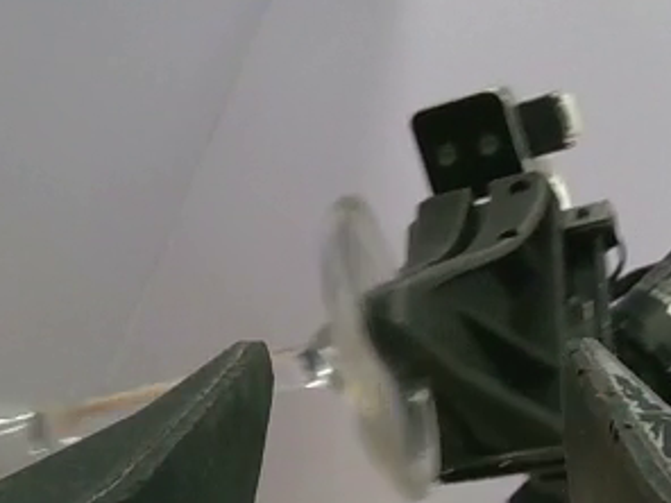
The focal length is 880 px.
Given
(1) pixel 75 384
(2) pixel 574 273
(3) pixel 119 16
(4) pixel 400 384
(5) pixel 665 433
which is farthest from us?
(1) pixel 75 384

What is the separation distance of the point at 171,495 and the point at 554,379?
7.16 inches

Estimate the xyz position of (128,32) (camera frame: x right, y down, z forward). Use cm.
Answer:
(-20.3, -21.7, 90.0)

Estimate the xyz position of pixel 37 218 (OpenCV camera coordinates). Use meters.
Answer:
(-0.293, -0.034, 0.926)

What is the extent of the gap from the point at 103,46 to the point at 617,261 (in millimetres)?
688

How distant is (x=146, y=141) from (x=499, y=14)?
0.407 metres

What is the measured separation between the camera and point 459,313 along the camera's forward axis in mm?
235

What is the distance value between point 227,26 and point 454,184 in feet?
2.346

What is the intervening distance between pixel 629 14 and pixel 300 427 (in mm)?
568

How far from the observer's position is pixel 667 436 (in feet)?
0.318

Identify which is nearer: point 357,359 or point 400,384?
point 357,359

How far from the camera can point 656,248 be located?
85.6 cm

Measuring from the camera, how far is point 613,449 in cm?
10.1

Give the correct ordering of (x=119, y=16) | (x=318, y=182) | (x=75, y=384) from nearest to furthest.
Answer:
(x=119, y=16) < (x=318, y=182) < (x=75, y=384)

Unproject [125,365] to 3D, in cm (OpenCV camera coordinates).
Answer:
(-25.0, 13.8, 112.6)

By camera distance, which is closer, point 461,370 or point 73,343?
point 461,370

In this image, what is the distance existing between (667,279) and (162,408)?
28.5 cm

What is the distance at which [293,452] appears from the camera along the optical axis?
3.280 feet

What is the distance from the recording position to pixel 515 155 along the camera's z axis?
33.9 centimetres

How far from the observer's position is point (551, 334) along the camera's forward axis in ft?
0.890

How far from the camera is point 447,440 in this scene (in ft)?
0.808

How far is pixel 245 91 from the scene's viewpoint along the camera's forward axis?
1.058m

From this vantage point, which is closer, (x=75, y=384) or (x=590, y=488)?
(x=590, y=488)
